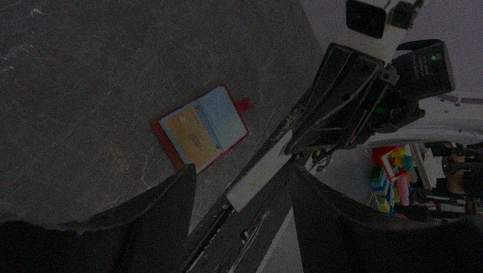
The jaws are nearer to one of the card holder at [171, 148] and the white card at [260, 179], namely the white card.
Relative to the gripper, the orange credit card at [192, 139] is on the left.
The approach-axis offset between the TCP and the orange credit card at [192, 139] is 156mm.
